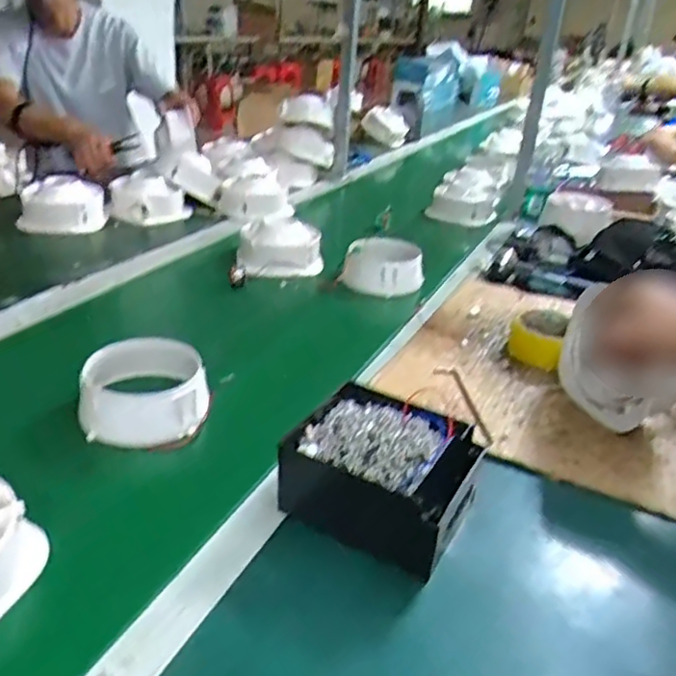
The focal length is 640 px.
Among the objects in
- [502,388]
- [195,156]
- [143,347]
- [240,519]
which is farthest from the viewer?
[195,156]

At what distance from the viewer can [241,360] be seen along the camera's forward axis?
1000mm

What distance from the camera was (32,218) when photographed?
110.7cm

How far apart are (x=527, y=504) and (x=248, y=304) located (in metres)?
0.565

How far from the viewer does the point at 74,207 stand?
3.571 feet

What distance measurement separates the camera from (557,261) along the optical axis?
120.0cm

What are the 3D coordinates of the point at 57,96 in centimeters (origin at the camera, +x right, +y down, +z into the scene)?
(-74.4, -63.9, 170.5)

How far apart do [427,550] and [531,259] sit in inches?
31.69

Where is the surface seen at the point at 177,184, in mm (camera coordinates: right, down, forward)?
(-309, -296, 1240)

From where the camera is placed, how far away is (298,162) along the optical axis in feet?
5.264

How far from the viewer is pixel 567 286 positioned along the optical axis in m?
1.049

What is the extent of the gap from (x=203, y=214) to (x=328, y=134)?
1.452 feet

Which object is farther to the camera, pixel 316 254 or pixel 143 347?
pixel 316 254

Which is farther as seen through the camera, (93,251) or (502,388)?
(93,251)

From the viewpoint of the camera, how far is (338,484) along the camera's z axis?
1.632 ft

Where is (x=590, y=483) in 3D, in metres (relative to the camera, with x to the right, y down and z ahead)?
(0.237, 0.137, 0.604)

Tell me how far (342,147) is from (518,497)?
1.177 m

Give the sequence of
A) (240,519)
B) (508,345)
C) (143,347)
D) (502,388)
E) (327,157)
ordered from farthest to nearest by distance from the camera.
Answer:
(327,157) → (508,345) → (502,388) → (143,347) → (240,519)

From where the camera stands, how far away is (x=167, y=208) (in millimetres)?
1207

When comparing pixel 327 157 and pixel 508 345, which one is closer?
pixel 508 345

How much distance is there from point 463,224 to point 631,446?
0.879 meters

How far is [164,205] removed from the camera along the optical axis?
1200 mm

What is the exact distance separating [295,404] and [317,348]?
0.316ft
